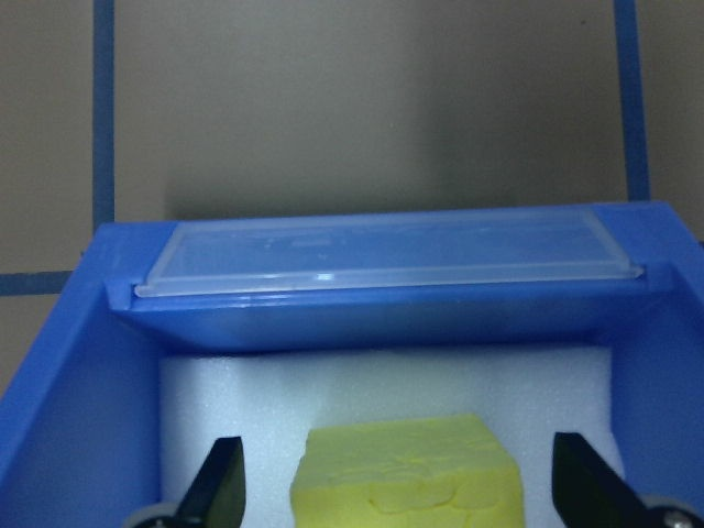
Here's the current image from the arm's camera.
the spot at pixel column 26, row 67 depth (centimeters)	23
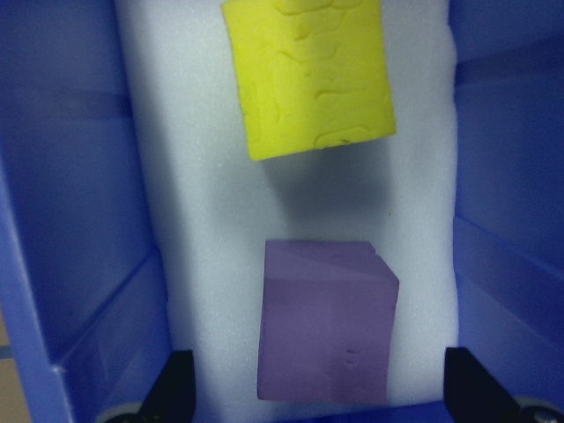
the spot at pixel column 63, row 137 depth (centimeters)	15
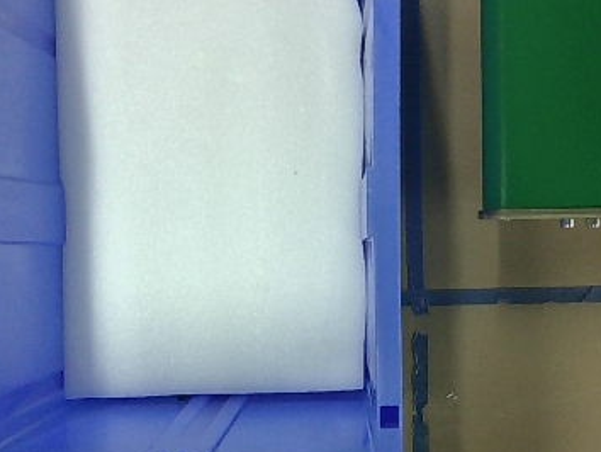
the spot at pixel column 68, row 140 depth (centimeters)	45
